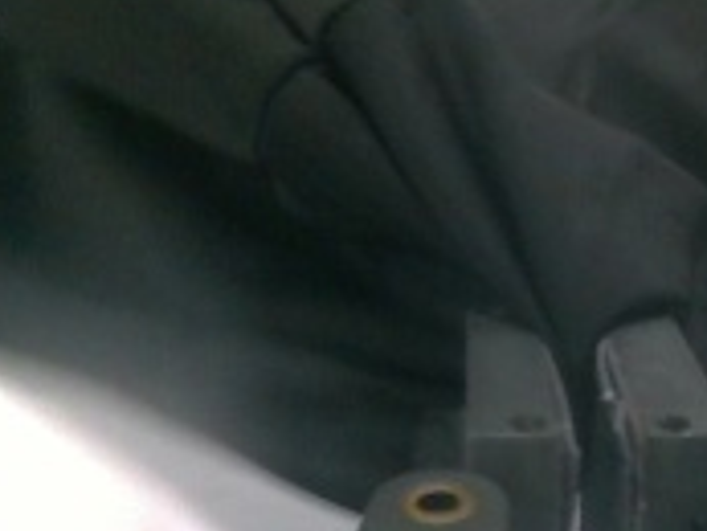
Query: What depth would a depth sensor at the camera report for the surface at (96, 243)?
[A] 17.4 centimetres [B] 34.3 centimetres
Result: [A]
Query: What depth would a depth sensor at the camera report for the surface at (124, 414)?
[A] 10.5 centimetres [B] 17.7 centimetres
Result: [B]
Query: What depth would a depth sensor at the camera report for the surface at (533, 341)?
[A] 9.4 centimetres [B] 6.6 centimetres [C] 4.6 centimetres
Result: [A]
